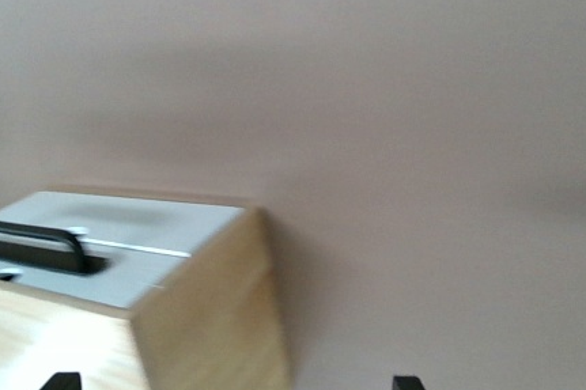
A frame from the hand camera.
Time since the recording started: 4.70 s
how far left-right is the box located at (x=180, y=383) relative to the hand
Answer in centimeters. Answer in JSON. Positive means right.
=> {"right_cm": -7.0}
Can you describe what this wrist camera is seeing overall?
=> A light wooden box-like object with a grey top and a black handle sits at the lower left, against a plain pinkish-beige surface. The image is slightly blurry, and two dark gripper tips show at the bottom edge.
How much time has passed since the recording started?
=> 4.70 s
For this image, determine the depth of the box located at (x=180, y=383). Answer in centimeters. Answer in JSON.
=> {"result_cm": 45.5}
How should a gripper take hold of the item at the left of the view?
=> Close the jaws around the raised bar of its handle and pull gently, since it may be either a lid or a fixed top.
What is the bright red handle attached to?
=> The handle is black, not red.
